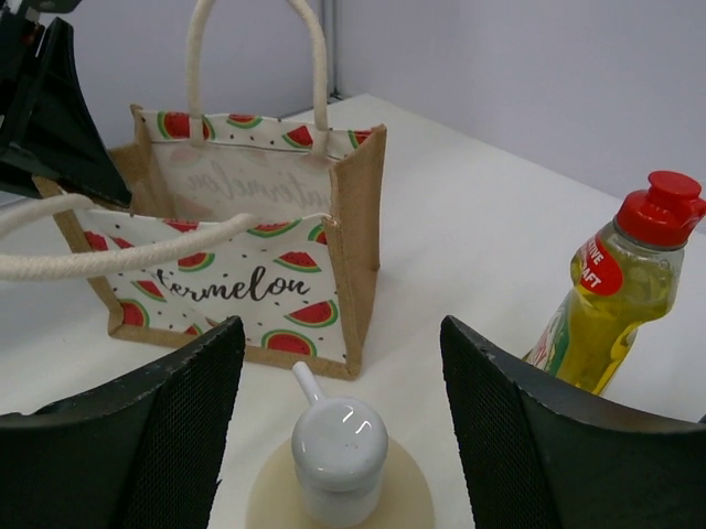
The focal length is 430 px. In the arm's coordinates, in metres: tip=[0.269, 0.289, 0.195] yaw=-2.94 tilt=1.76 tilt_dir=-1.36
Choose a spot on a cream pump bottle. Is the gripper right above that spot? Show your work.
Cream pump bottle: pixel (339, 446)
Where the gripper would land: below the image
Gap right in the image ≈ 0.000 m
Gap up in the image ≈ -0.035 m, ignoring height (the point only appears above the landing spot because of the viewpoint)
Image right, in the arm's axes = (cos(yaw), sin(yaw)) = (cos(-2.94), sin(-2.94)) = (-0.980, -0.200)
Image up, in the arm's axes = (-sin(yaw), cos(yaw)) = (0.200, -0.980)
Move = gap right × image right + gap up × image up = 0.000 × (-0.980, -0.200) + (-0.035) × (0.200, -0.980) = (-0.007, 0.034) m
New position = tip + move = (0.269, 0.289) + (-0.007, 0.034) = (0.262, 0.323) m
Length of the move = √((-0.007)² + 0.034²) = 0.035 m
Lined up (within 0.02 m)? 0.035 ≥ 0.02, so no
